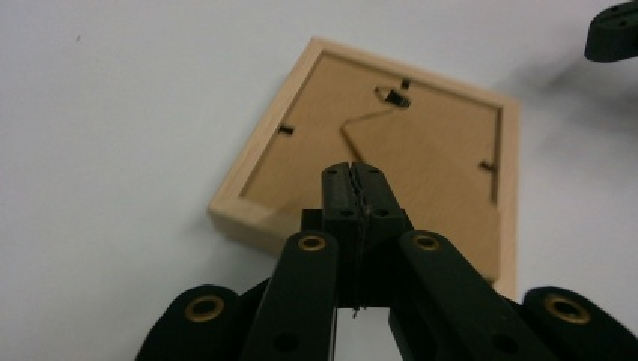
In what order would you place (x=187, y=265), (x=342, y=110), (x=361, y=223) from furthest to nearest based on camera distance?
(x=342, y=110), (x=187, y=265), (x=361, y=223)

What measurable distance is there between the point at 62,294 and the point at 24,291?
15 millimetres

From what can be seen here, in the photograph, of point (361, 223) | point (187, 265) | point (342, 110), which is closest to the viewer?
point (361, 223)

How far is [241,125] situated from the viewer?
0.187 m

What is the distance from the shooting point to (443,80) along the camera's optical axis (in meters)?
0.181

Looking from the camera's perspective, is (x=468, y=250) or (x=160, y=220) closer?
(x=468, y=250)

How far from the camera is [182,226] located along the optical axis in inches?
6.02

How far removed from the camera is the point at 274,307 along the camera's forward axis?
5.4 centimetres

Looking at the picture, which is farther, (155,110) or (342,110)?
(155,110)

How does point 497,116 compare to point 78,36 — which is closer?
point 497,116

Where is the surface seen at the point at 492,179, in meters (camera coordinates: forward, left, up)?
(0.150, -0.080, 0.001)

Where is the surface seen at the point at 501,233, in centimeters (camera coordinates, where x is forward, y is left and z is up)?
(13.3, -7.5, -2.2)

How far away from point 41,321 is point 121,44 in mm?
170

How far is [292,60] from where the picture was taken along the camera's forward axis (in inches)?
8.68

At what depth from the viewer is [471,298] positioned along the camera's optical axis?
0.056 m

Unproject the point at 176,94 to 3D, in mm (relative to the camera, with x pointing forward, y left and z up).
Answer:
(195, 85, 52)

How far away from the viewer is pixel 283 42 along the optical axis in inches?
9.02

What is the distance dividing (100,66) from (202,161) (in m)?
0.100

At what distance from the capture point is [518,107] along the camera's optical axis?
174mm

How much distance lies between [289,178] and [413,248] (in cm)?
7.8

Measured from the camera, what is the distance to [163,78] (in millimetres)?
201

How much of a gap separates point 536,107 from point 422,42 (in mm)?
92

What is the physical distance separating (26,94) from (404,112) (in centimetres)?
21.1
